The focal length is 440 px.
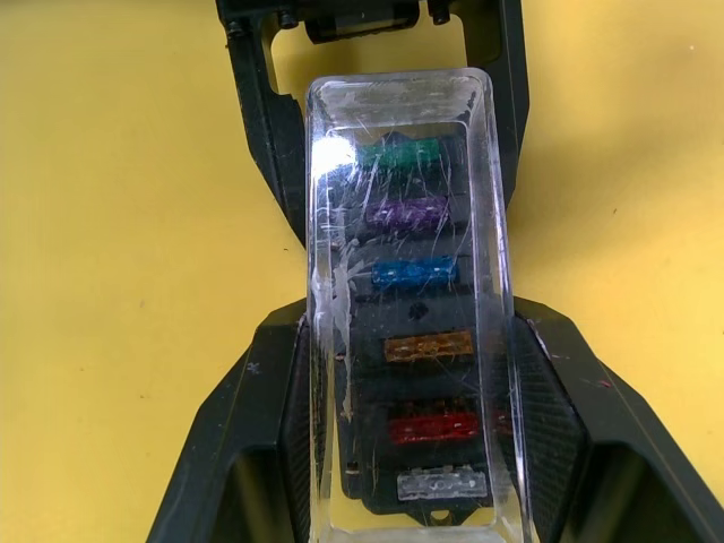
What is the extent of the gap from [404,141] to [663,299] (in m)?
0.09

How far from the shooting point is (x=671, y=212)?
5.12 inches

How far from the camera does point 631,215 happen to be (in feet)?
0.43

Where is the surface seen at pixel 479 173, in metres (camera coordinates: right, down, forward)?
(0.024, -0.020, 0.091)

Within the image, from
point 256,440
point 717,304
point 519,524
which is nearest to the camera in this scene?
point 256,440

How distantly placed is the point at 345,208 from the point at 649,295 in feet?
0.31

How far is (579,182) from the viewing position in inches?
5.15

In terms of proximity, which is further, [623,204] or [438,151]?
[623,204]

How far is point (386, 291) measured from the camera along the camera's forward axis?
9.1cm

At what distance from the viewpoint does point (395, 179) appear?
0.09 m

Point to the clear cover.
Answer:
[404,283]

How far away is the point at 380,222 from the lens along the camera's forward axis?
93 mm

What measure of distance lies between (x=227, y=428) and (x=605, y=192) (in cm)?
12.3

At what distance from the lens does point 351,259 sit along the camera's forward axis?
0.303 feet

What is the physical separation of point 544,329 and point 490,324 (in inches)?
0.51

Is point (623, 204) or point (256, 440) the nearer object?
point (256, 440)

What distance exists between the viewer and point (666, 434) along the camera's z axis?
0.197 ft

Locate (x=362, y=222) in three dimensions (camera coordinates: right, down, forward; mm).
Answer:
(0, -10, 93)
